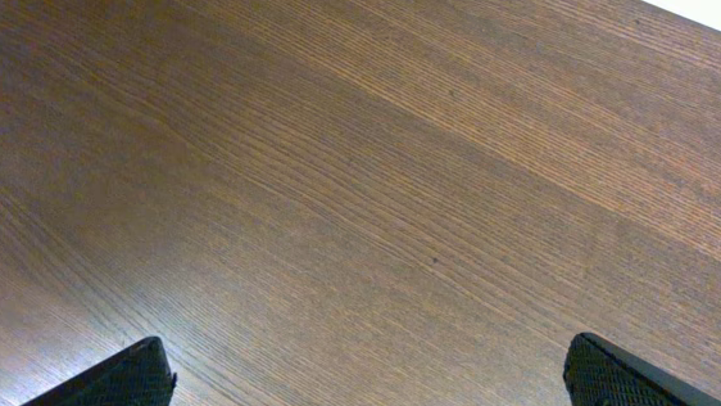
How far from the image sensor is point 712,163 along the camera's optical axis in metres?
0.285

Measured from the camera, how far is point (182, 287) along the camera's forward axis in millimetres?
347

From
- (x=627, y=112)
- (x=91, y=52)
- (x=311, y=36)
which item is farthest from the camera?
(x=91, y=52)

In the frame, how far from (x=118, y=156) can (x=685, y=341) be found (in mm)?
466

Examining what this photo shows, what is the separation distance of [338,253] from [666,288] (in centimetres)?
23.9

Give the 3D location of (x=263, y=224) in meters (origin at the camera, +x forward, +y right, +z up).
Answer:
(0.339, -0.078, -0.017)

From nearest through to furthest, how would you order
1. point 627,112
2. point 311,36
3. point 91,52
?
point 627,112 < point 311,36 < point 91,52

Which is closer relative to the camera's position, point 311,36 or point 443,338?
point 443,338

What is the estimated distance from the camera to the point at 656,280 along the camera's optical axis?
28.6 cm

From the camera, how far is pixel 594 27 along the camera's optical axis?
0.306 m

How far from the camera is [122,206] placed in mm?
362

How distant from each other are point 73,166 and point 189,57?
0.141 metres

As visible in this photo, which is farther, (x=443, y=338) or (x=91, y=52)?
(x=91, y=52)

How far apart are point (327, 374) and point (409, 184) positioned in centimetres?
16.0

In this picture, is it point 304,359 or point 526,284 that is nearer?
point 526,284

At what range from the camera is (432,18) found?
32.8 cm

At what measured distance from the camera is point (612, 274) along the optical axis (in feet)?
0.955

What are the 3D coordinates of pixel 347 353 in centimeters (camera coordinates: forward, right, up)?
(31.9, -1.0, -11.6)

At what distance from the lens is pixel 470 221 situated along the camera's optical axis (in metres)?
0.311

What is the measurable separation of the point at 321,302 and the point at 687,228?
0.892ft

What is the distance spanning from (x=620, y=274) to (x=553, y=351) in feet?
0.240

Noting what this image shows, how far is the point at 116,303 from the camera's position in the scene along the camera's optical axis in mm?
356

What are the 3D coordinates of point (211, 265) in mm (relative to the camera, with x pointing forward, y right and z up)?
(344, -122, -51)
